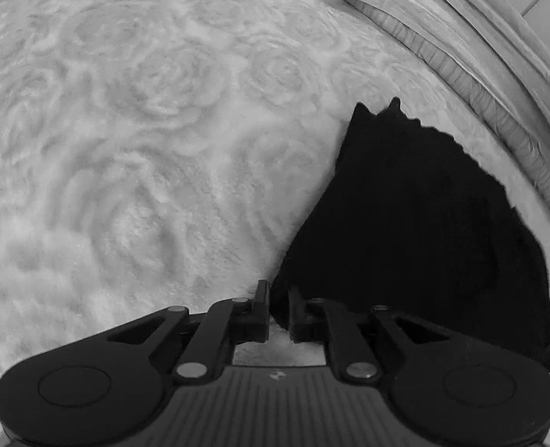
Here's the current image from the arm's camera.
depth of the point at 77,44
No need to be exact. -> Approximately 182 millimeters
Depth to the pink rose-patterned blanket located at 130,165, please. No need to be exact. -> Approximately 161 millimeters
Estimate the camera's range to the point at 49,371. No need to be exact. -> Approximately 50 millimeters
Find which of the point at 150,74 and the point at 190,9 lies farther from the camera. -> The point at 190,9
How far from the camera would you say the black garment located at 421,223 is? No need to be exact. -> Approximately 214 millimeters
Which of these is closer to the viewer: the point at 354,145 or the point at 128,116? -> The point at 128,116
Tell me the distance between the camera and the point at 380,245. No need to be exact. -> Approximately 195 millimeters
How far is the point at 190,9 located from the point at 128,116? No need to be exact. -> Approximately 192 millimeters
